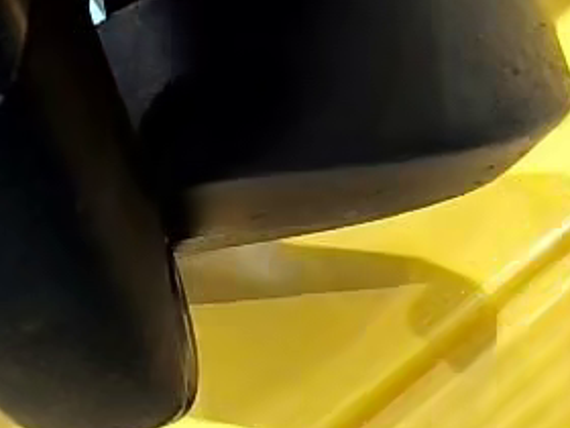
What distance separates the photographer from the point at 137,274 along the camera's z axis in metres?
0.07

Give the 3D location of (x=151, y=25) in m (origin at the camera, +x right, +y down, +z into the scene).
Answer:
(-0.018, -0.026, 0.078)

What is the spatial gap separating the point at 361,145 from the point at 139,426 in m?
0.05

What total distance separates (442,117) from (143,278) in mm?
46

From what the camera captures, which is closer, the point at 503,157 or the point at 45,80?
the point at 45,80

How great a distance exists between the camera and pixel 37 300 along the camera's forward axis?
65mm

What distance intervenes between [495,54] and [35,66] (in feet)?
0.22

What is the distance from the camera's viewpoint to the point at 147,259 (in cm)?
7.4

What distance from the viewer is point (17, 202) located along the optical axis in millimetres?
57

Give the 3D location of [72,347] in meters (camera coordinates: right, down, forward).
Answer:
(-0.025, 0.016, 0.071)

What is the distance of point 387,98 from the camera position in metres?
0.08

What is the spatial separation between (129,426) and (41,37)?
0.06m

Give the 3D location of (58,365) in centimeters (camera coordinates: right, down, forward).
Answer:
(-2.7, 1.8, 7.2)

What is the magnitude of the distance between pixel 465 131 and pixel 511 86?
11 millimetres

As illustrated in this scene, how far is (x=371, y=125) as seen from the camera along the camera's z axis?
0.272 feet

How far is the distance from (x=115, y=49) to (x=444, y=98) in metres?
0.05

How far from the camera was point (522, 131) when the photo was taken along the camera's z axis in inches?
3.70

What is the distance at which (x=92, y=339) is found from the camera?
7.2cm

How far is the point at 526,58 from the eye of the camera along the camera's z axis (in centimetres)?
9.6
